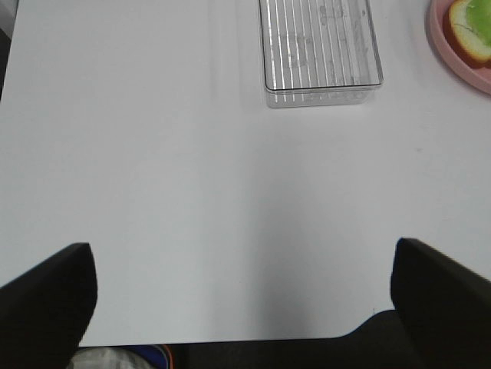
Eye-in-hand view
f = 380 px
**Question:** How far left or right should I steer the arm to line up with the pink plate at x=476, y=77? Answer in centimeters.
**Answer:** 27.6 to the right

